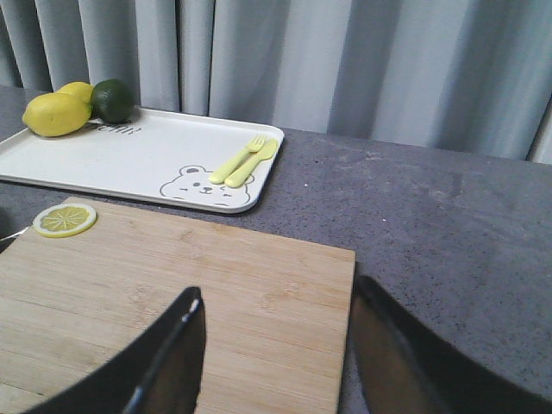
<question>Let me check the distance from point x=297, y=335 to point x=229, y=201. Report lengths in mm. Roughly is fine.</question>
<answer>~222 millimetres</answer>
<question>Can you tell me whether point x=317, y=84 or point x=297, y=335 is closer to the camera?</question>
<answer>point x=297, y=335</answer>
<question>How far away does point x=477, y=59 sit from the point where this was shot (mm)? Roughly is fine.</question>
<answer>~662 millimetres</answer>
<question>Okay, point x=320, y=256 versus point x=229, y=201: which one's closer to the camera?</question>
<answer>point x=320, y=256</answer>
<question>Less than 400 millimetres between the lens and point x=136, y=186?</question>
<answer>no</answer>
